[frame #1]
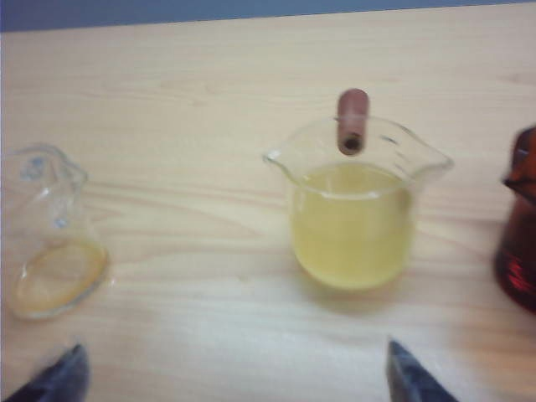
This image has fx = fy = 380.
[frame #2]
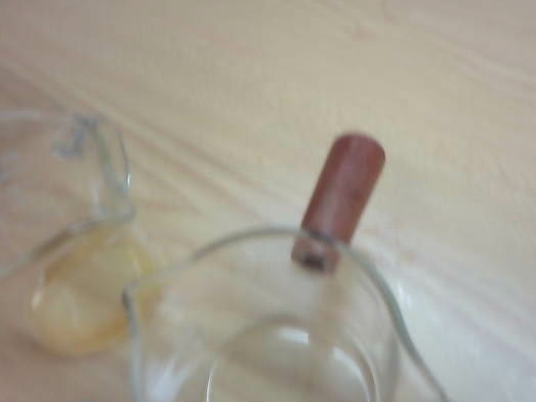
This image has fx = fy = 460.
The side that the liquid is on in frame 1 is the left.
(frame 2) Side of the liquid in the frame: left.
